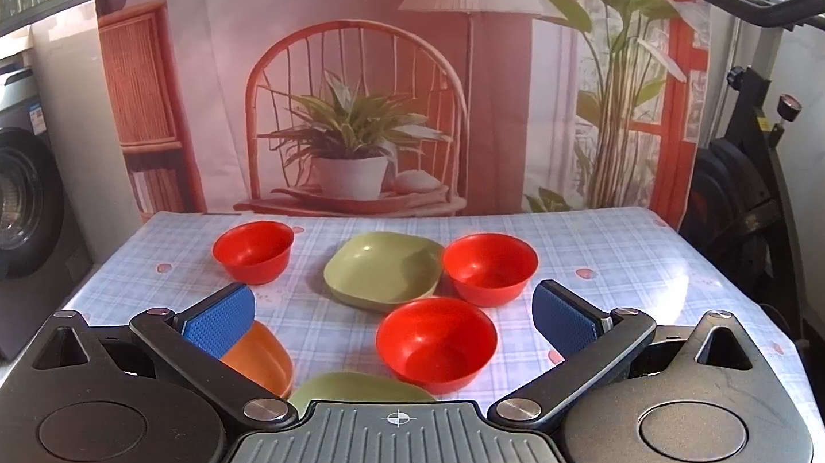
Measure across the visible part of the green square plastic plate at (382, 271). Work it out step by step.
True size ≈ 14.7 cm
Edge pixels: (326, 263), (438, 279)
Size in pixels = sqrt((438 - 326)^2 + (279 - 263)^2) = 113 px
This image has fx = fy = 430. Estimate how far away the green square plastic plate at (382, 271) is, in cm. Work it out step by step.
Distance = focal length * true size / size in pixels = 430 * 14.7 / 113 = 55.9 cm
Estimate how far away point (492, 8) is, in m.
0.66
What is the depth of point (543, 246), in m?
0.61
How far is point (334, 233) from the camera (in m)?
0.68
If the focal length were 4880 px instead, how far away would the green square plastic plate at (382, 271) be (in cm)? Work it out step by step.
Distance = focal length * true size / size in pixels = 4880 * 14.7 / 113 = 634.8 cm
